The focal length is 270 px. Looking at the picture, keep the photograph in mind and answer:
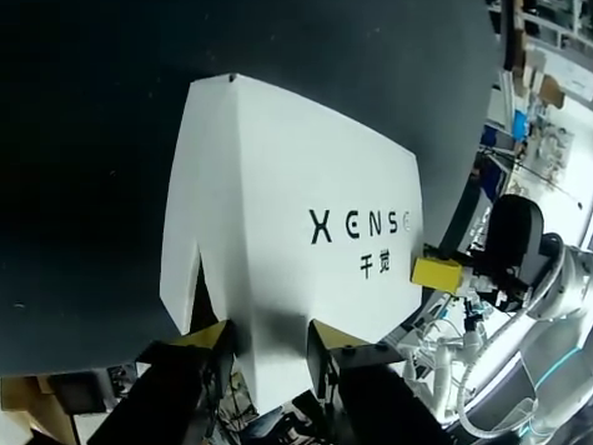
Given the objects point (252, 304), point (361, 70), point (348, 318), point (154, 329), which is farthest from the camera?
point (361, 70)

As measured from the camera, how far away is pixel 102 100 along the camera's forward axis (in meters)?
0.089

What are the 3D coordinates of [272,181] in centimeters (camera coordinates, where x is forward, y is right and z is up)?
(10.3, -0.9, 1.6)

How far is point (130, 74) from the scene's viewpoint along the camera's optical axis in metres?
0.092

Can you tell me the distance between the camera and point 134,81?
9.5 centimetres

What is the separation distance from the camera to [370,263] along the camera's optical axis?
0.512 ft

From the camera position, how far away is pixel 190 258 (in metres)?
0.119

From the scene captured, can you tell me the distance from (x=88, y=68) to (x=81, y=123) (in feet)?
0.090

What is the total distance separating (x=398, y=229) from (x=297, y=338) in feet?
0.382

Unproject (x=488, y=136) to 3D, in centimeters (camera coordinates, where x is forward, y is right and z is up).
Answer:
(293.9, 283.4, 125.4)

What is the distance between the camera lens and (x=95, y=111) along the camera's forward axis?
89 millimetres

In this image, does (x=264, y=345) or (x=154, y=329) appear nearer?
(x=264, y=345)

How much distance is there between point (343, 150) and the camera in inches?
5.43

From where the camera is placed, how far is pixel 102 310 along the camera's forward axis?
0.132 meters

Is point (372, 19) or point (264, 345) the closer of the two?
point (264, 345)

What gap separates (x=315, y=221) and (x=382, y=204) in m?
0.071

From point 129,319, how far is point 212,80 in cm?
16.2

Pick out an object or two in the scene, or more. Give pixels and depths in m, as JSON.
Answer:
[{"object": "lid", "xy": [285, 198], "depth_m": 0.107}]
